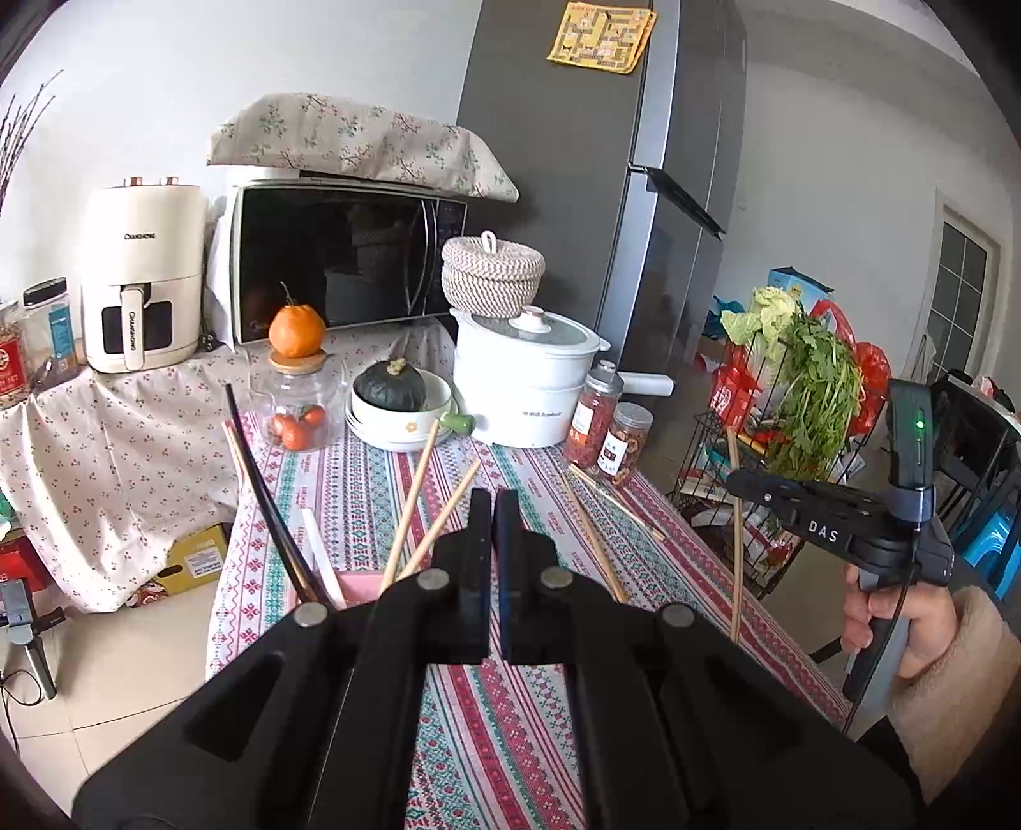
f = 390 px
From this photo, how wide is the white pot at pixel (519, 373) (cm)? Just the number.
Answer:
20.3
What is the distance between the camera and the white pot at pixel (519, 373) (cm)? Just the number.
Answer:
54.7
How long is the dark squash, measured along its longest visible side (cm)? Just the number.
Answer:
10.4
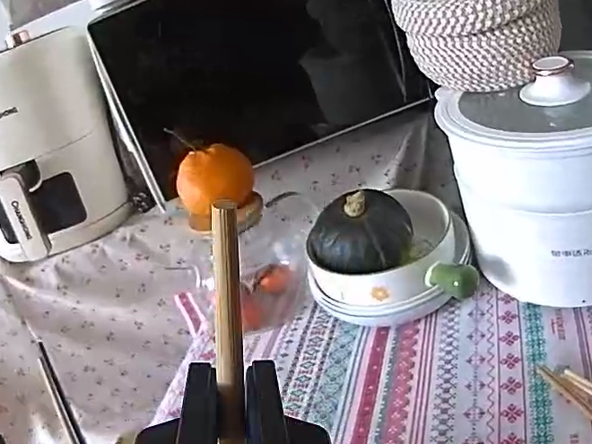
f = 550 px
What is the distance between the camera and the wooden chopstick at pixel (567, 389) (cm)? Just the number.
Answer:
36.5
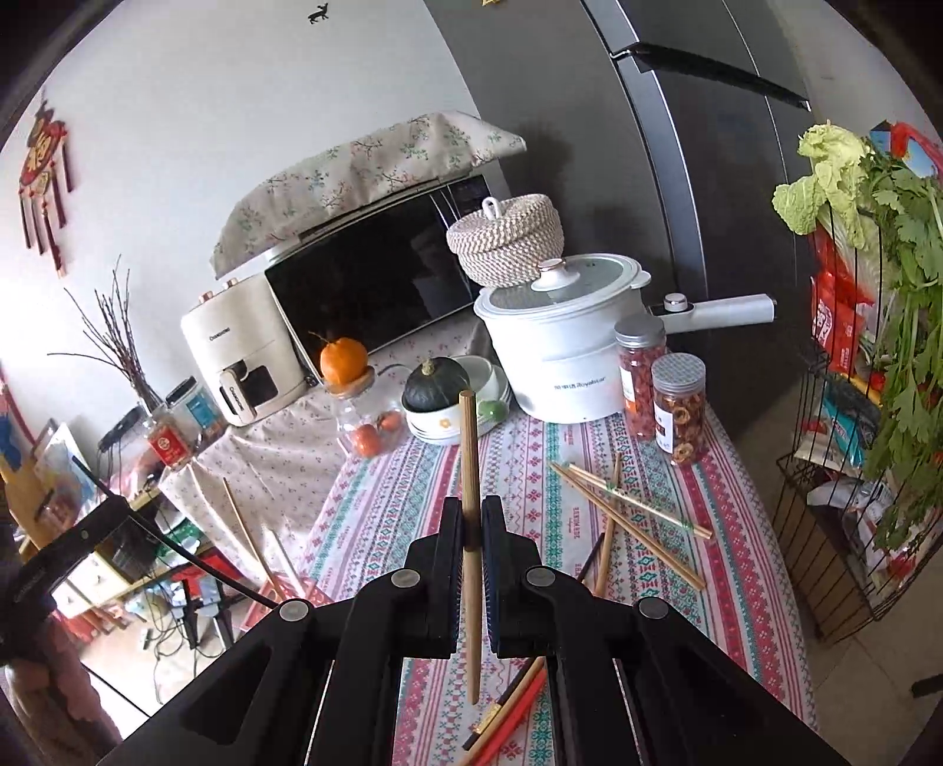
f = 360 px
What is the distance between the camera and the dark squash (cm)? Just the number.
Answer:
52.2
